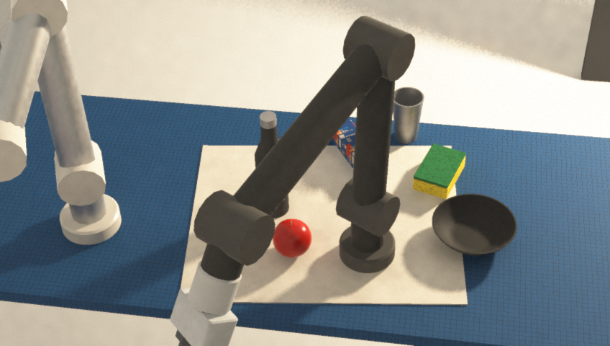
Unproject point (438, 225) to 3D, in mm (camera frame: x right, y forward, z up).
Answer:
(251, 1988, -98)

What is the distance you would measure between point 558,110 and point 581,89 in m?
0.14

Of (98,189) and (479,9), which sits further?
(479,9)

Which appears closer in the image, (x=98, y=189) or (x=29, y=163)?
(x=98, y=189)

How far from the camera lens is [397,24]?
354.7 cm

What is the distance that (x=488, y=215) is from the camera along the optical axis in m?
2.02

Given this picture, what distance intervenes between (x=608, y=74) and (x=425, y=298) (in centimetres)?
164.7

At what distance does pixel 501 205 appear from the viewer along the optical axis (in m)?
2.00

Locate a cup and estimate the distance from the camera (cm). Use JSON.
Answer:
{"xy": [407, 113], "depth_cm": 212.9}

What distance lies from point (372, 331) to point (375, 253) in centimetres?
15.5

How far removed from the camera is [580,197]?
2.07 metres

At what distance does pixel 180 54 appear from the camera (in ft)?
11.32

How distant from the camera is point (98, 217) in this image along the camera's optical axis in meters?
2.00

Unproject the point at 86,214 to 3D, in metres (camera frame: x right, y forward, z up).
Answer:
(-0.409, 1.980, -0.078)

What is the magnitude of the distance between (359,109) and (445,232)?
1.253ft

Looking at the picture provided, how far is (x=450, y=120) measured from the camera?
317.4 centimetres

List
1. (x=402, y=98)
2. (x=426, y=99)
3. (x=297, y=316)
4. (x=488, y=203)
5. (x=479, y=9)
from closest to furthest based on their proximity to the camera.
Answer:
(x=297, y=316)
(x=488, y=203)
(x=402, y=98)
(x=426, y=99)
(x=479, y=9)

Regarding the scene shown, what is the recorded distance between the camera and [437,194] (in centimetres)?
206.6
